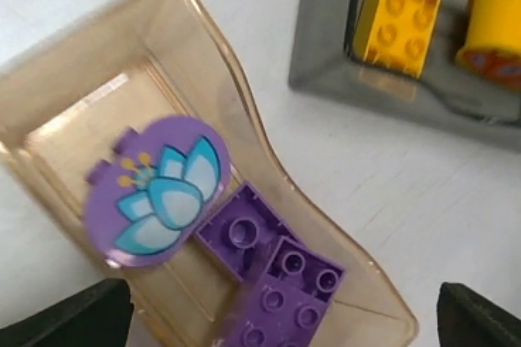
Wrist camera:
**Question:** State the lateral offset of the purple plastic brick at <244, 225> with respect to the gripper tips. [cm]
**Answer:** Left 1.9 centimetres.

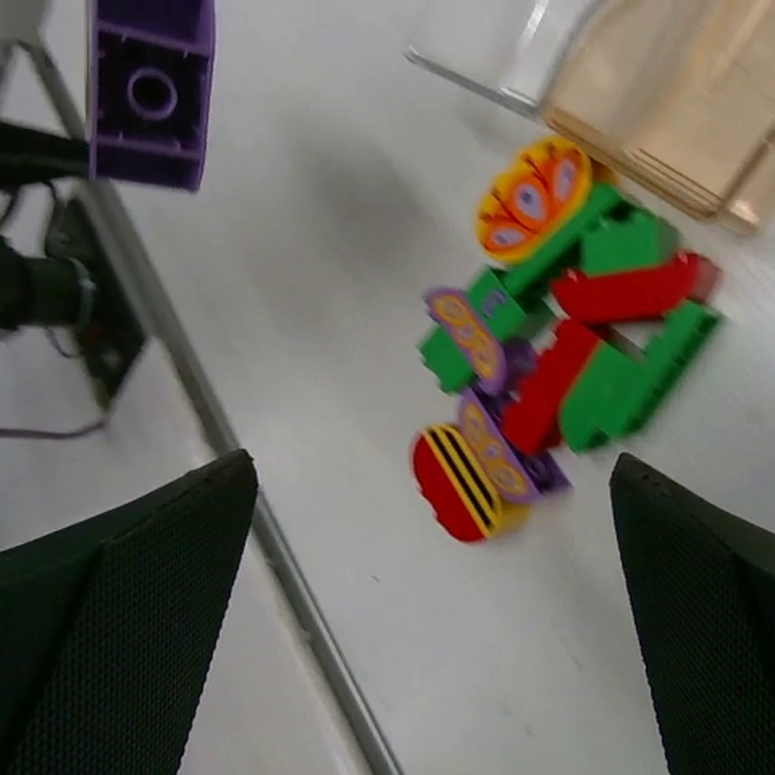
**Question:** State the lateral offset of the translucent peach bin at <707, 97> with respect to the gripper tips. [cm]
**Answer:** Right 11.0 centimetres.

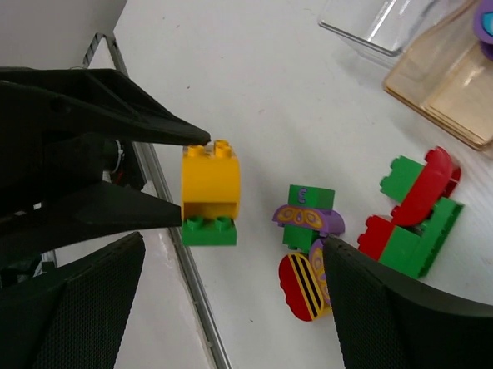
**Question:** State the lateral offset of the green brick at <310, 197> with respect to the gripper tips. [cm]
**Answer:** Right 6.3 centimetres.

